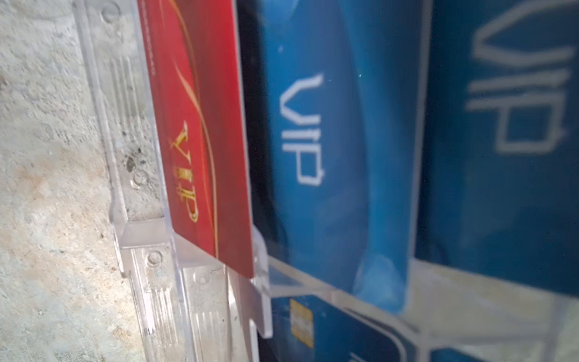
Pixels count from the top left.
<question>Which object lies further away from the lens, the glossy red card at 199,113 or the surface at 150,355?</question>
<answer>the surface at 150,355</answer>
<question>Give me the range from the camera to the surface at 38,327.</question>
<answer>13.1 cm</answer>
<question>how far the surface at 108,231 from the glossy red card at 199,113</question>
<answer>9.0 cm</answer>
